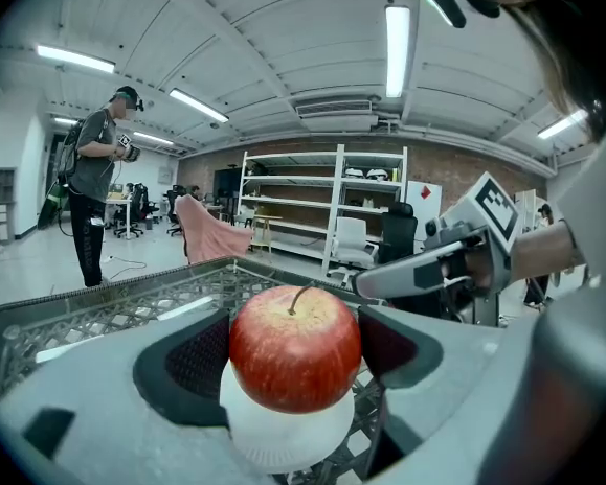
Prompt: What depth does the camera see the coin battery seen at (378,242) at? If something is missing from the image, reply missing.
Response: missing

Prompt: Please report the distance between the lens and the surface at (311,133).
Response: 2.99 m

Prompt: At what distance from the camera does the surface at (405,135) appear?
Response: 2.25 m

Prompt: is there an office chair here
Response: yep

